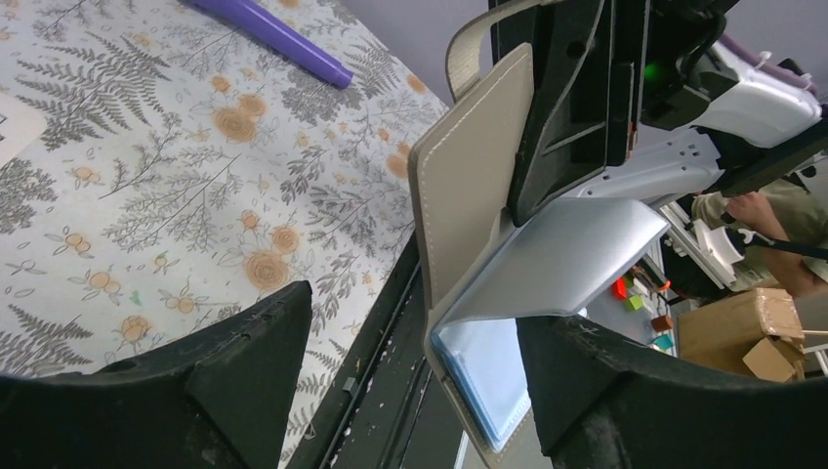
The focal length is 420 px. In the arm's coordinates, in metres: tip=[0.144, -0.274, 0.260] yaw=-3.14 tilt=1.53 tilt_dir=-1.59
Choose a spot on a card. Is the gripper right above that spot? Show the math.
Card: at (21, 119)
Spot straight below the gripper: (409, 291)
Offset right in the picture ≈ -0.207 m
Offset up in the picture ≈ 0.195 m
Picture right, in the arm's axes = (cos(yaw), sin(yaw)) = (cos(-3.14), sin(-3.14)) = (-1.000, -0.002)
Picture up, in the arm's axes = (-sin(yaw), cos(yaw)) = (0.002, -1.000)
Move = offset right * picture right + offset up * picture up = -0.207 * (-1.000, -0.002) + 0.195 * (0.002, -1.000) = (0.207, -0.195) m
New position = tip + move = (0.144, -0.274) + (0.207, -0.195) = (0.351, -0.469) m
Length of the move = sqrt(0.207^2 + (-0.195)^2) = 0.284 m
Lined up (within 0.02 m)? 0.284 >= 0.02, so no
